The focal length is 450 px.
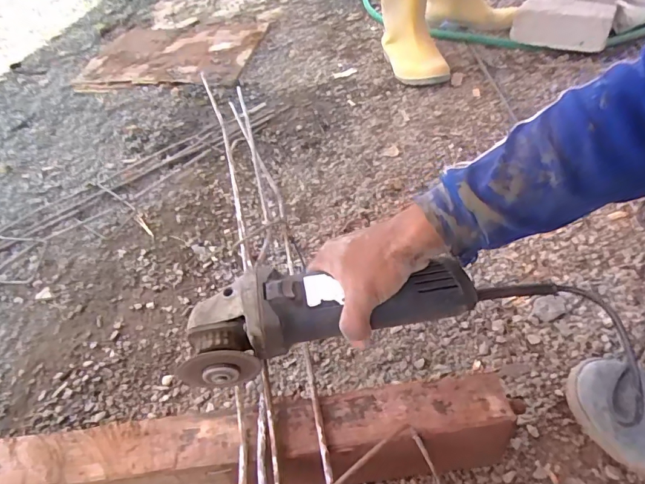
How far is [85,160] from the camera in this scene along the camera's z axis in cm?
89.7

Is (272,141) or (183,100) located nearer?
(272,141)

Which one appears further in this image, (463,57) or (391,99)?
(463,57)

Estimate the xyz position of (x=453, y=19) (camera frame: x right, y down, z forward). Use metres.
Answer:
(0.359, -0.610, 1.219)

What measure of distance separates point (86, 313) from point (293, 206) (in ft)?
1.162

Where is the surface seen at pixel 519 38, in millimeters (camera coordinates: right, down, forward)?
(467, -483, 1057)

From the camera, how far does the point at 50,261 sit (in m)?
0.710

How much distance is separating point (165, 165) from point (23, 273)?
30.4 centimetres

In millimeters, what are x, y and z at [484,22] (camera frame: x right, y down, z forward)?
(443, -602, 1219)

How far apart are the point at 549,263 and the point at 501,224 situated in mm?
320

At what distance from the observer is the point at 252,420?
1.329 ft

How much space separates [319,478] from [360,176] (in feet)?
1.678

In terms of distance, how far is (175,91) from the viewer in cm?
104.9

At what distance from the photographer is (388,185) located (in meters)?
0.786

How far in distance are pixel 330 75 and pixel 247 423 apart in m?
0.898

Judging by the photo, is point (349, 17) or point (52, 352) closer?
point (52, 352)

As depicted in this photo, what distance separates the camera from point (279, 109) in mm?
998

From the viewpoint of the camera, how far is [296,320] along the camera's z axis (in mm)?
394

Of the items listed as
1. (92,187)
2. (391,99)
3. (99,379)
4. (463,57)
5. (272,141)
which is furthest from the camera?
(463,57)

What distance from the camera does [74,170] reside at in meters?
0.876

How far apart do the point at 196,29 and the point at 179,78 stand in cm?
32.2

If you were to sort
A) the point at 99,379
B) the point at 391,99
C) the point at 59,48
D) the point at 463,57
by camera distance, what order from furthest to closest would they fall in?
the point at 59,48 → the point at 463,57 → the point at 391,99 → the point at 99,379

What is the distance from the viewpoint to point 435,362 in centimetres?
54.3
